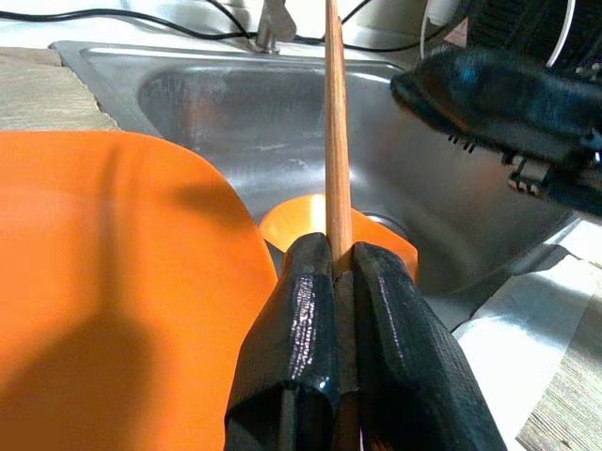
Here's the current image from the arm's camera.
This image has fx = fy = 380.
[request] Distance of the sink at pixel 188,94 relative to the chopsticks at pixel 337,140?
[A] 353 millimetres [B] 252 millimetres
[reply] A
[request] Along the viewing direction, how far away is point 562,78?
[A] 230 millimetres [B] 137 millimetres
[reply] B
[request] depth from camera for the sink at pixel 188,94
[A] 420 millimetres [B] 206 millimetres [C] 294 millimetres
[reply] A
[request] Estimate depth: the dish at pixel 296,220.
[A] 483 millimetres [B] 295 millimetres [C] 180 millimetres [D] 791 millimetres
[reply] A
